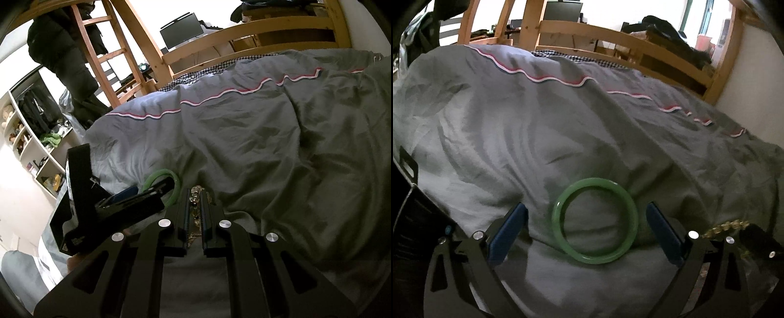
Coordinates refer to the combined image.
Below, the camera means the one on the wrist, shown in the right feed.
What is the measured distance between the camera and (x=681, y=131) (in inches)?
8.56

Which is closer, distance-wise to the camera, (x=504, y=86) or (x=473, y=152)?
(x=473, y=152)

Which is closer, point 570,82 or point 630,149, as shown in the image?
point 630,149

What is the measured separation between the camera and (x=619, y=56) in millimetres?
1306

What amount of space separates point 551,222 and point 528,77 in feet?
0.809

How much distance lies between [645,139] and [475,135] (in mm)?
178

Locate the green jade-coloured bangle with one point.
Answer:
[594,221]

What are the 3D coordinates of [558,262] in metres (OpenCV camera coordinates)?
(-0.022, 0.073, 0.093)

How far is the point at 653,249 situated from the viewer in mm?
110

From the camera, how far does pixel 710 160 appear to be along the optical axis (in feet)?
0.564

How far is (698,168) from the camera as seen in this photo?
0.158 metres

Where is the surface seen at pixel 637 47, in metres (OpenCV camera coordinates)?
(0.238, -0.543, 0.530)

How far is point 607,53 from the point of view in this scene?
1387 millimetres

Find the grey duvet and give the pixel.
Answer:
(564, 126)

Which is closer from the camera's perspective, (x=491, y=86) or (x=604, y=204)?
(x=604, y=204)

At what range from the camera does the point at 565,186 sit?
0.125 meters

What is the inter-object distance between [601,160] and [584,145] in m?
0.023

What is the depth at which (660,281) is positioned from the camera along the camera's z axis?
0.085 metres
